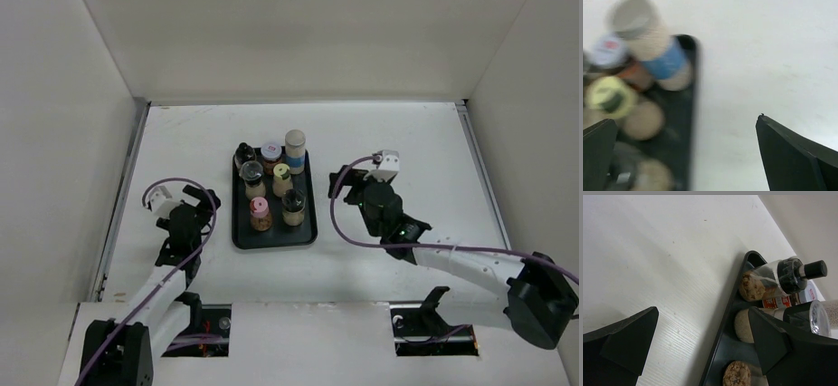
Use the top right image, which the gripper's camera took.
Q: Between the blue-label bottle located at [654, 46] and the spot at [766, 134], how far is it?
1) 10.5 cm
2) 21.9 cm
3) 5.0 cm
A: 2)
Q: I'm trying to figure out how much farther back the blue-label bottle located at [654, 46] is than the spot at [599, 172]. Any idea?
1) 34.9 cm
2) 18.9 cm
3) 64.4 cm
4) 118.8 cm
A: 2)
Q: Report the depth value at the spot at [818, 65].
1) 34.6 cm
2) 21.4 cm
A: 1)
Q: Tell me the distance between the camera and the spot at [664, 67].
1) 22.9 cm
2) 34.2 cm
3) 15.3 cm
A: 2)
